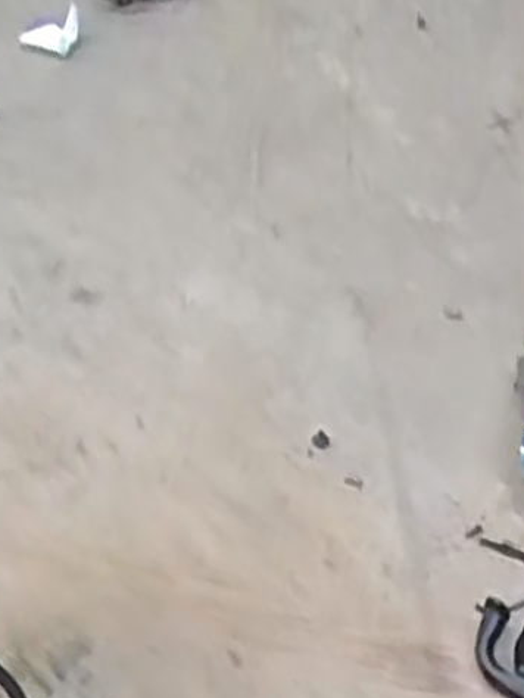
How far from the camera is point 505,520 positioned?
3.294 feet

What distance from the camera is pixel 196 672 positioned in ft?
2.891

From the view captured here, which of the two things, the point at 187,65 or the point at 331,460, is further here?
the point at 187,65

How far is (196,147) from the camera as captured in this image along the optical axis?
133.1cm

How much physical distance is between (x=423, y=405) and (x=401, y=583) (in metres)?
0.215

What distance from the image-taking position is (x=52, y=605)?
3.078ft

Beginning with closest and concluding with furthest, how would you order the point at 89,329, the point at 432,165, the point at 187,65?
1. the point at 89,329
2. the point at 432,165
3. the point at 187,65

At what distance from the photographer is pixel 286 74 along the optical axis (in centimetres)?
144.9

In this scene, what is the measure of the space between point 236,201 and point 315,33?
36.8cm

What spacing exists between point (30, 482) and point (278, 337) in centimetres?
28.3

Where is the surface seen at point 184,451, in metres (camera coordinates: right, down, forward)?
(-0.070, 0.093, 1.040)

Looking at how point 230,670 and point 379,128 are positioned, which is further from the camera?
point 379,128

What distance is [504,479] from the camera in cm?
103.3

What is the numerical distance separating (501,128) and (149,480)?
662mm

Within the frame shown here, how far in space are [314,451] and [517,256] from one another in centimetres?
38.1

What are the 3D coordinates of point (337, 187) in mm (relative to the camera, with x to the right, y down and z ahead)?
(87, -182, 1329)

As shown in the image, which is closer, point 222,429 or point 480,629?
point 480,629

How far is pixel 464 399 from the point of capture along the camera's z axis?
1105 mm

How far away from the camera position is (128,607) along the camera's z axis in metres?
0.928

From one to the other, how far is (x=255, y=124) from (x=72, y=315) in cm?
35.3

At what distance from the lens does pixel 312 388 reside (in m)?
1.090

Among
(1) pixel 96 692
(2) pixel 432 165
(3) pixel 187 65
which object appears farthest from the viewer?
(3) pixel 187 65

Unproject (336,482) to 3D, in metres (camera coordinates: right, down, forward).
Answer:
(0.066, 0.119, 1.020)
